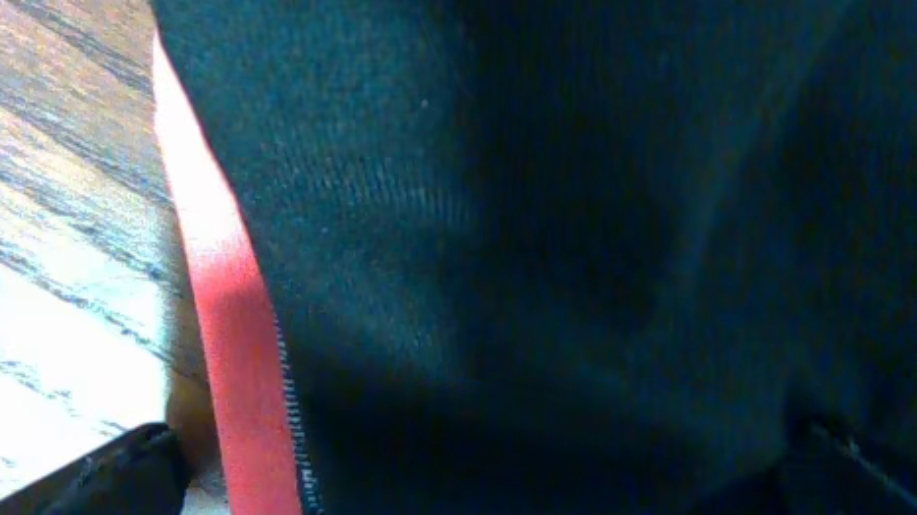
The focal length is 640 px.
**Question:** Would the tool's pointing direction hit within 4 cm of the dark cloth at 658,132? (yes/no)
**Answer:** no

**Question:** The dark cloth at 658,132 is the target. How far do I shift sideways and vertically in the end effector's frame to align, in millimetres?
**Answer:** The in-plane displacement from the gripper axis to the dark cloth at 658,132 amounts to 26 mm right and 44 mm up.

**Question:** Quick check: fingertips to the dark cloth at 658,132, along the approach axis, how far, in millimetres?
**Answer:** The remaining forward travel before the fingers are even with the dark cloth at 658,132 is 18 mm.

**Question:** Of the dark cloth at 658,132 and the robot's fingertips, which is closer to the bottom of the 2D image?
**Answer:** The robot's fingertips are closer to the bottom edge than the dark cloth at 658,132.

